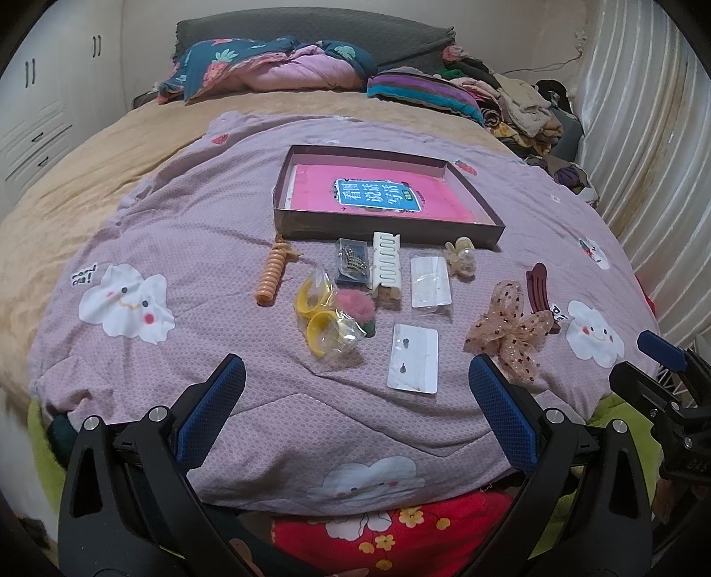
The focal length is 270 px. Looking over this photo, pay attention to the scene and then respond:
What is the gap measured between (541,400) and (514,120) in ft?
6.166

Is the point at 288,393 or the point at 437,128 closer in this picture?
the point at 288,393

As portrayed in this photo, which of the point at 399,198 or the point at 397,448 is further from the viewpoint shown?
the point at 399,198

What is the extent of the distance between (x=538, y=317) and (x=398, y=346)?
6.41 inches

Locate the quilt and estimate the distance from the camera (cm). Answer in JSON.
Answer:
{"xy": [156, 222], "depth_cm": 30.4}

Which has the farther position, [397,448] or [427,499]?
[427,499]

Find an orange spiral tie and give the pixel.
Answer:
[272, 278]

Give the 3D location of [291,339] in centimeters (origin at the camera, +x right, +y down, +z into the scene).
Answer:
(-5.3, 4.8, 22.4)

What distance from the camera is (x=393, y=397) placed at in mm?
198

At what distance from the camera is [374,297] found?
25.1cm

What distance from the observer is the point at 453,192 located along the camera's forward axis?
1.514 ft

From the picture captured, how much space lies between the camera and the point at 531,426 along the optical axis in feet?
0.200

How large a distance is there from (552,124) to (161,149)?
2.184 m

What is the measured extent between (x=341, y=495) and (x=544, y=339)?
0.266m

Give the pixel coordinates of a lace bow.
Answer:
(516,329)

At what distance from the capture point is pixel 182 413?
0.212 ft

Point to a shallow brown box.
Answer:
(471, 231)

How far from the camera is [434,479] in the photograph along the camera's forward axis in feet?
0.653

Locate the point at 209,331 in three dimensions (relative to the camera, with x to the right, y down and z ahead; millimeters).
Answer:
(-129, 43, 217)

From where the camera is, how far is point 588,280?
352mm

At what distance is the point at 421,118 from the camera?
0.907 metres
